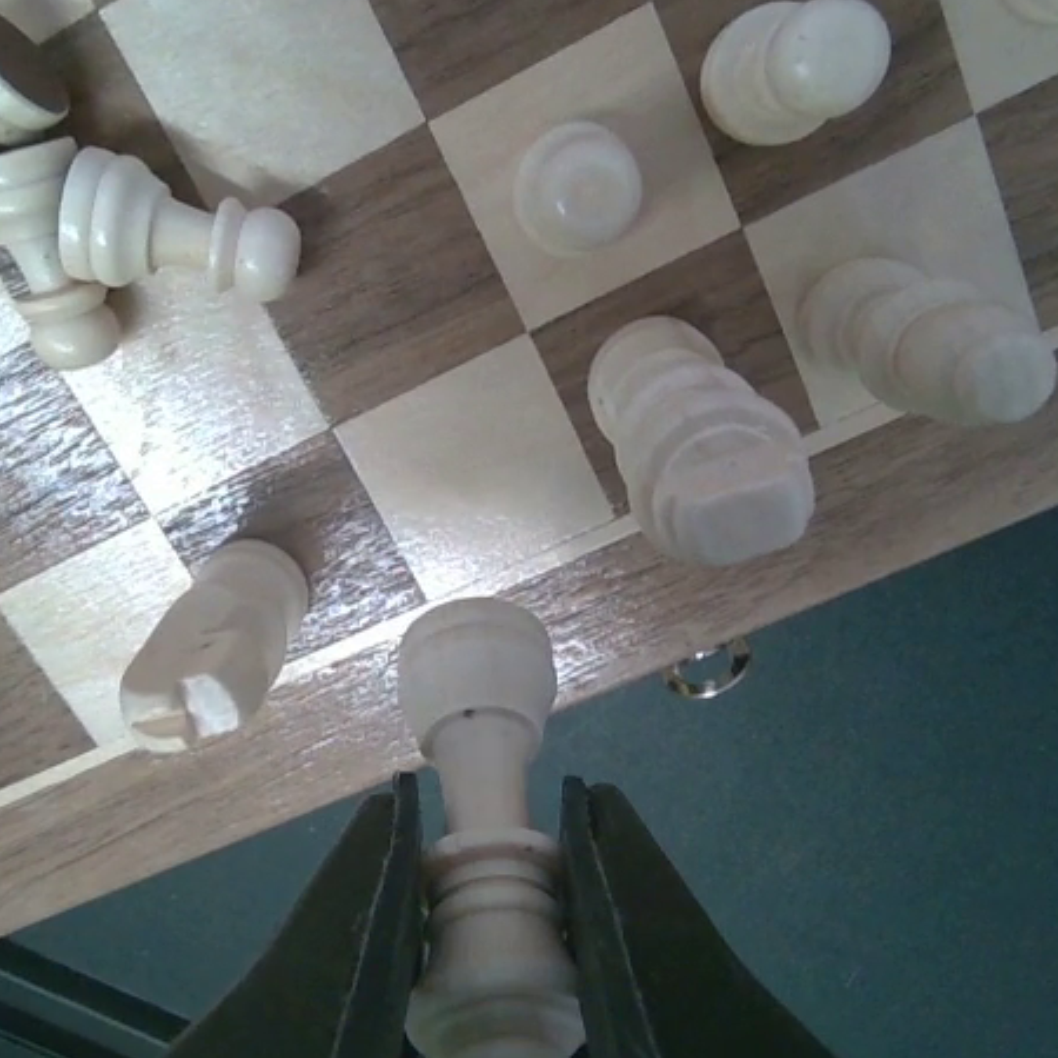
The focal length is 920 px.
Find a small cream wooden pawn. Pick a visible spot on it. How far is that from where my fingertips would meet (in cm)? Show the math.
Where the fingertips would meet: at (489, 835), depth: about 9.6 cm
Small cream wooden pawn: at (10, 189), depth: about 10.8 cm
Ahead = object depth - fingertip depth = 10.8 - 9.6 = 1.2 cm
Right of the fingertips: about -5.6 cm
Down from the fingertips: about -7.2 cm
Distance = sqrt(ahead^2 + right^2 + down^2) = sqrt(1.2^2 + (-5.6)^2 + (-7.2)^2) = 9.2 cm
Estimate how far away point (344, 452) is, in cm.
13.1
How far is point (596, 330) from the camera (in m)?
0.12
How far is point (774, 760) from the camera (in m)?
0.17
